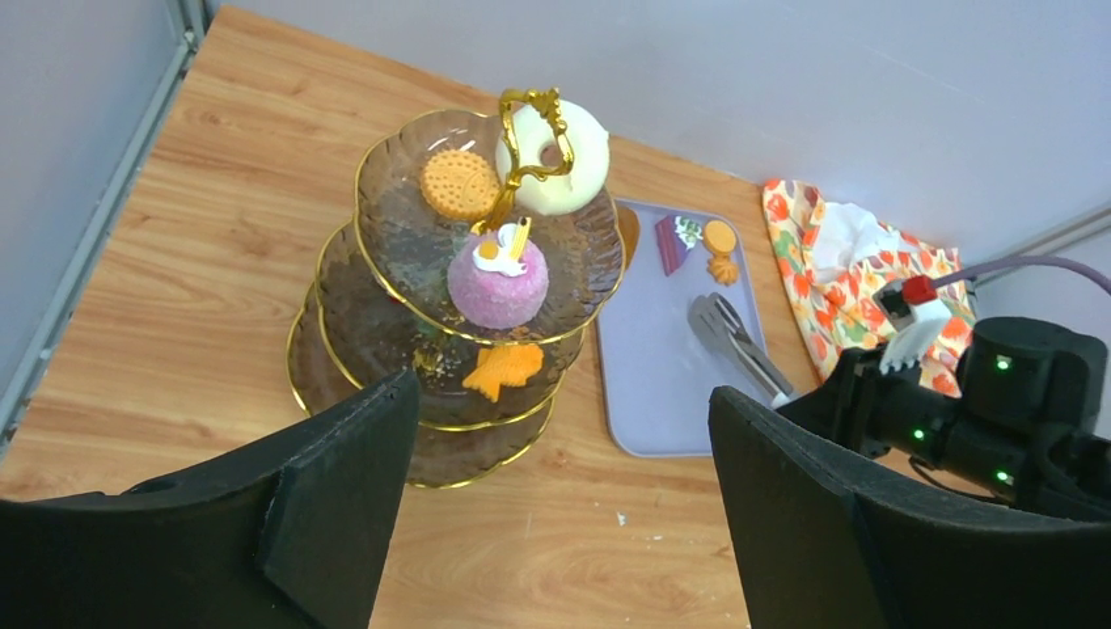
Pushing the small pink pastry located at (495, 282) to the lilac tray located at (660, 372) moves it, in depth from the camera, farther
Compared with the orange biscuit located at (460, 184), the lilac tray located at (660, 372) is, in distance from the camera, farther.
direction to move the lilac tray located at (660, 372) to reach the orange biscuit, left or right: left
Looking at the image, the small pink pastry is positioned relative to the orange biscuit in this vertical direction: down.
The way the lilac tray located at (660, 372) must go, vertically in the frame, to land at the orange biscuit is up.
